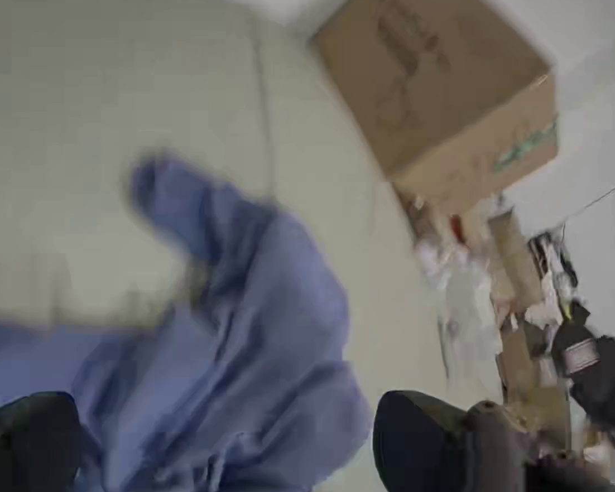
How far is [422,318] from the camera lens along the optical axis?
0.605 meters

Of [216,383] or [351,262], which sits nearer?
[216,383]

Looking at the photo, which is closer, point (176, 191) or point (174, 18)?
point (176, 191)

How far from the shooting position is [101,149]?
247mm

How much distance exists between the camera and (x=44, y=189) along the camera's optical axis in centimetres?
19.2

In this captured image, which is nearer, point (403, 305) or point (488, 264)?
point (403, 305)

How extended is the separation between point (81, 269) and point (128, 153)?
5.33 inches

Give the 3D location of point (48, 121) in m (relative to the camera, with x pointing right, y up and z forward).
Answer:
(-0.235, 0.124, 0.213)

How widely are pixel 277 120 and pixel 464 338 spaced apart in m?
0.645

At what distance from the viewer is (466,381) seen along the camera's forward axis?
0.660 m

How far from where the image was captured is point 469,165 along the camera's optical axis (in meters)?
0.784

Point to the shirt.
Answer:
(213, 376)

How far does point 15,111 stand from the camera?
0.188 meters

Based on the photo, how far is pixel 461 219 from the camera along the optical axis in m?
1.108

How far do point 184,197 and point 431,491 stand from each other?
288 millimetres

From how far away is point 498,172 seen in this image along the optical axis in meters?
0.860

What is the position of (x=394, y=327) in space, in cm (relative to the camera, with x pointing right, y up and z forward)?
(14.5, -12.9, 50.2)

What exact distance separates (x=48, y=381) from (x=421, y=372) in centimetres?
53.8
